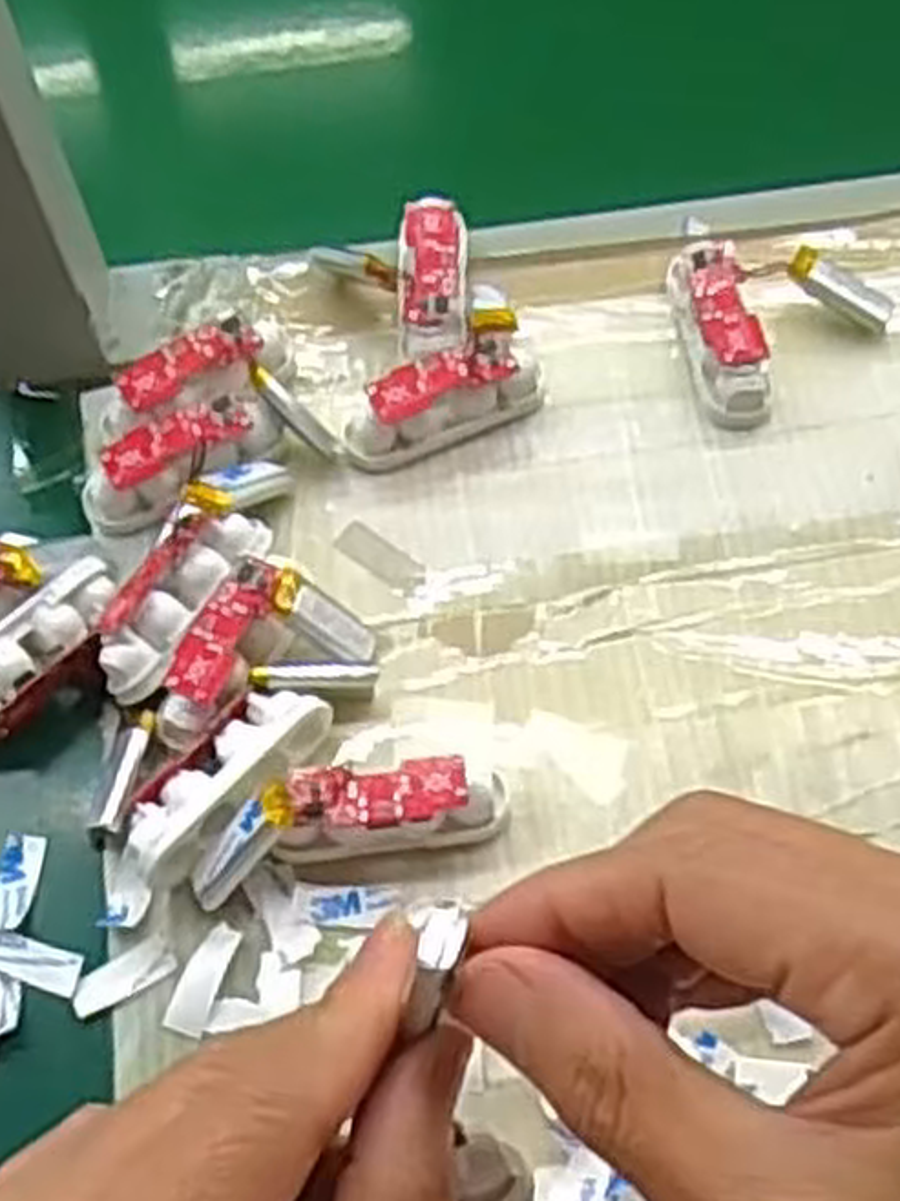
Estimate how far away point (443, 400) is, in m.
0.41
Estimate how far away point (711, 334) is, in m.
0.42
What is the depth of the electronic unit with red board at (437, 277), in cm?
43.9
